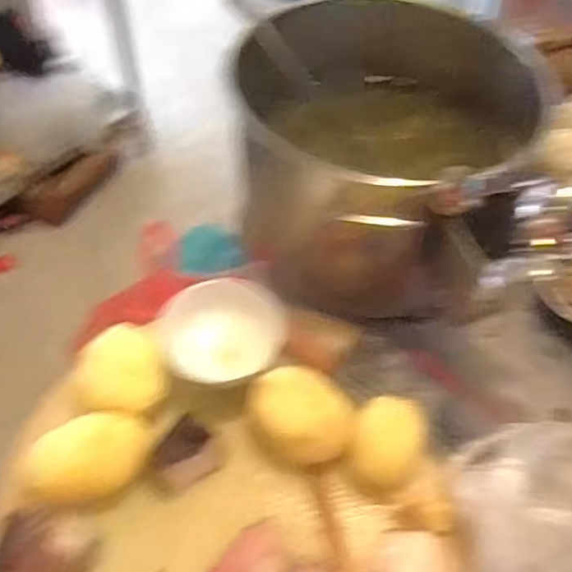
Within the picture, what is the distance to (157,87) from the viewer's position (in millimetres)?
2395

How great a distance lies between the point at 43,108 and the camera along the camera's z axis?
1.888 meters

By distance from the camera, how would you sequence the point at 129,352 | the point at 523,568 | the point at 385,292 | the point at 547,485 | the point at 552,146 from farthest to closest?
the point at 552,146 > the point at 385,292 > the point at 129,352 > the point at 547,485 > the point at 523,568

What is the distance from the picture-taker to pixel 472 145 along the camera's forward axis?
80.3 centimetres

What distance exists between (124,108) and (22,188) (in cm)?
39.2

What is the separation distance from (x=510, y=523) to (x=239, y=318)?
0.996 feet

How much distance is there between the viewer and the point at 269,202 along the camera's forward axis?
2.383ft

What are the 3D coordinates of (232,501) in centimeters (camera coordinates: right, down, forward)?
(-4.6, 19.1, 56.9)

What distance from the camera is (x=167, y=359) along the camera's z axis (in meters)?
0.611

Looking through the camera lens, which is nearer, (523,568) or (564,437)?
(523,568)

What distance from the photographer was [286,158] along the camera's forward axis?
2.087ft

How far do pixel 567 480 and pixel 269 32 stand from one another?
56.0 cm

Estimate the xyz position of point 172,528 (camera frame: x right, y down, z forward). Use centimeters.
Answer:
(-9.7, 20.8, 55.5)

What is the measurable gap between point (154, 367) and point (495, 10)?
5.810 ft

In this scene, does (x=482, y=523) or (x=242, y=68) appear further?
(x=242, y=68)

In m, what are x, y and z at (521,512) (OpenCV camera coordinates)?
(0.185, 0.179, 0.485)

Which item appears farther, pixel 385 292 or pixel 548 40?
pixel 548 40

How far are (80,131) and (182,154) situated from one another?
341 mm

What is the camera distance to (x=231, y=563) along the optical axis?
0.529 metres

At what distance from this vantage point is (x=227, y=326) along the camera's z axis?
2.045 feet

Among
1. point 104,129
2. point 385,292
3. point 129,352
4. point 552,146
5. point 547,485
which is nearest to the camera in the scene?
point 547,485

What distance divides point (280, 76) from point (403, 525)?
0.508 m

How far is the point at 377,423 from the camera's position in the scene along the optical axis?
0.567 meters
